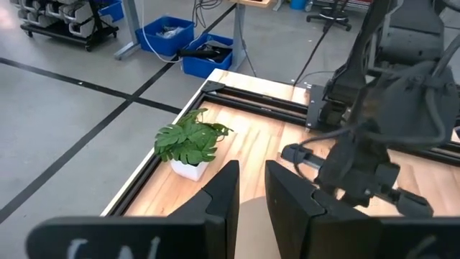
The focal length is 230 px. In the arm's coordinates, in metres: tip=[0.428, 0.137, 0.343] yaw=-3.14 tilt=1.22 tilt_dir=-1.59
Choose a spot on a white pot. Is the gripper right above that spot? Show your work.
White pot: at (192, 172)
Going straight down, the gripper lands: below the picture
Gap right in the picture: about -0.078 m
Gap up in the picture: about 0.235 m
Picture right, in the arm's axes = (cos(yaw), sin(yaw)) = (cos(-3.14), sin(-3.14)) = (-1.000, -0.002)
Picture up, in the arm's axes = (-sin(yaw), cos(yaw)) = (0.002, -1.000)
Move = gap right * picture right + gap up * picture up = -0.078 * (-1.000, -0.002) + 0.235 * (0.002, -1.000) = (0.078, -0.235) m
Target = tip + move = (0.428, 0.137) + (0.078, -0.235) = (0.506, -0.098) m
Distance to move = sqrt(0.078^2 + (-0.235)^2) = 0.248 m
Lined up (within 0.02 m)? 0.248 >= 0.02, so no
